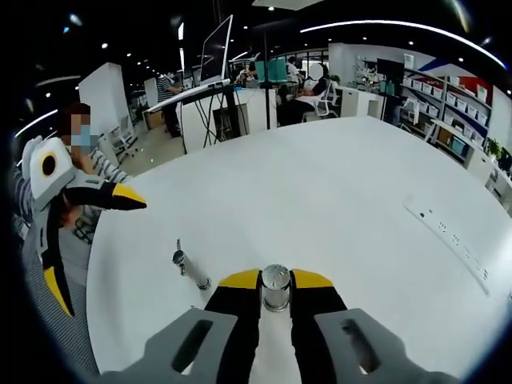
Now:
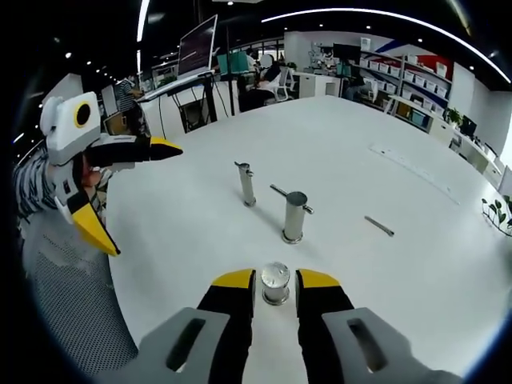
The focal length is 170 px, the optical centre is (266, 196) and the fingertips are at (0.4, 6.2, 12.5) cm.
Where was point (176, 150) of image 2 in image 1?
[139, 203]
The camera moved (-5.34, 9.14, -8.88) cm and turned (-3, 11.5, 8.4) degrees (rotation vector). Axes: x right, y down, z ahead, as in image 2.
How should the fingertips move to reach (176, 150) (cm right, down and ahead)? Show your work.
Match in image 1: (139, 203)
Lens distortion: too large to triangulate
Depth by eye ≈ 19.6 cm
Right of the camera ≈ -11.8 cm
Down from the camera ≈ -6.1 cm
Offset = (right, down, depth) − fingertips = (-11.8, -6.1, 19.6) − (0.4, 6.2, 12.5) = (-12.2, -12.3, 7.1) cm
Between the fingers? no
